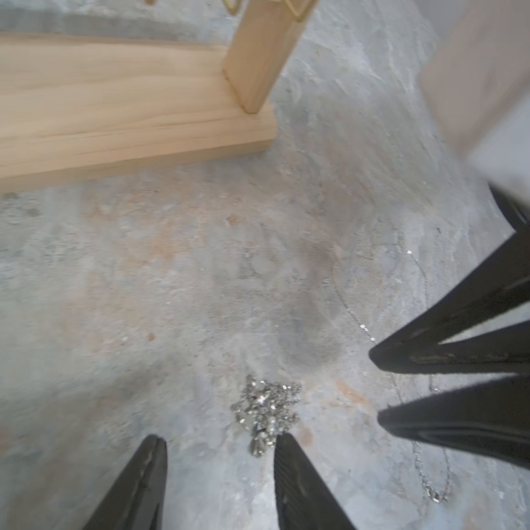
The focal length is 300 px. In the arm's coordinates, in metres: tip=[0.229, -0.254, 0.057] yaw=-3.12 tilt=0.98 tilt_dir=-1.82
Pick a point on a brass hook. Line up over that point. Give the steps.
Brass hook: pixel (298, 19)
Spot straight below the gripper: (182, 440)
Offset right in the image ~ 0.034 m
Offset up in the image ~ 0.192 m
Image right, in the arm's axes = (cos(yaw), sin(yaw)) = (cos(-3.12), sin(-3.12)) = (-1.000, -0.022)
Image up, in the arm's axes = (-sin(yaw), cos(yaw)) = (0.022, -1.000)
Move = offset right * image right + offset up * image up = 0.034 * (-1.000, -0.022) + 0.192 * (0.022, -1.000) = (-0.030, -0.193) m
Target = tip + move = (0.229, -0.254) + (-0.030, -0.193) = (0.199, -0.447) m
Distance to move = sqrt((-0.030)**2 + (-0.193)**2) = 0.195 m
Lined up to begin with (within 0.02 m)? 0.195 >= 0.02, so no
